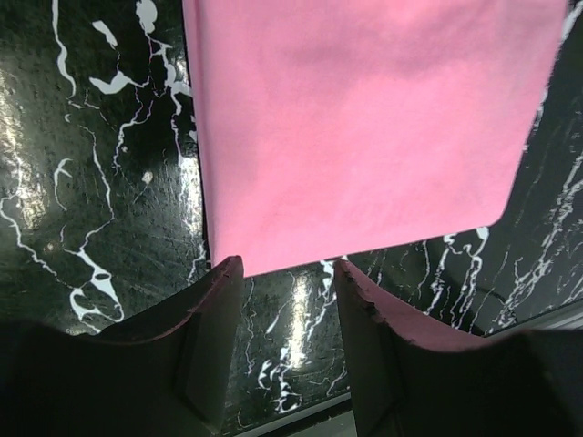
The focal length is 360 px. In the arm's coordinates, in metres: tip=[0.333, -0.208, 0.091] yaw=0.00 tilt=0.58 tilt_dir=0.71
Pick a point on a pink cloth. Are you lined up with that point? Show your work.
Pink cloth: pixel (365, 123)
Where the gripper would land: (238, 206)
Gap right in the image ≈ 0.079 m
Gap up in the image ≈ 0.040 m
Image right, in the arm's axes = (cos(yaw), sin(yaw)) = (cos(0.00), sin(0.00)) = (1.000, 0.000)
Image up, in the arm's axes = (-sin(yaw), cos(yaw)) = (0.000, 1.000)
Move = gap right × image right + gap up × image up = 0.079 × (1.000, 0.000) + 0.040 × (0.000, 1.000) = (0.079, 0.040) m
New position = tip + move = (0.333, -0.208) + (0.079, 0.040) = (0.412, -0.168) m
Distance to move = √(0.079² + 0.040²) = 0.089 m
Lined up (within 0.02 m)? 0.089 ≥ 0.02, so no
